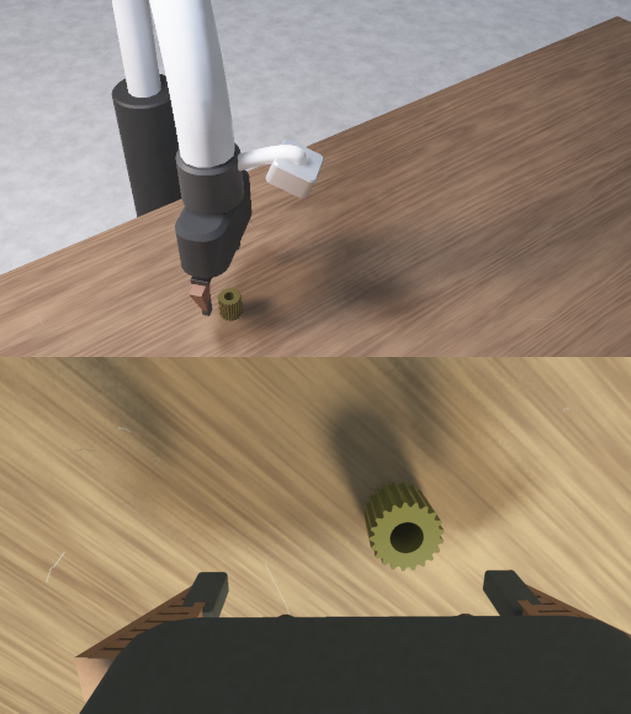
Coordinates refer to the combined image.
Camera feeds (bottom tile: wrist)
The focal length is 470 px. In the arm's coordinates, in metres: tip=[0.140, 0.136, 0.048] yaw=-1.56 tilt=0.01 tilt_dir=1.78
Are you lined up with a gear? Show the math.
Gear: pixel (407, 534)
Where the gripper would land: (350, 543)
Error right in the picture ≈ 0.018 m
Error up in the picture ≈ 0.007 m
Picture right, in the arm's axes = (cos(yaw), sin(yaw)) = (cos(-1.56), sin(-1.56)) = (0.011, -1.000)
Picture up, in the arm's axes = (-sin(yaw), cos(yaw)) = (1.000, 0.011)
Move = error right * picture right + error up * picture up = 0.018 * (0.011, -1.000) + 0.007 * (1.000, 0.011) = (0.007, -0.018) m
New position = tip + move = (0.140, 0.136) + (0.007, -0.018) = (0.147, 0.118) m
Distance to move = sqrt(0.007^2 + (-0.018)^2) = 0.019 m
Lined up (within 0.02 m)? 0.019 < 0.02, so yes
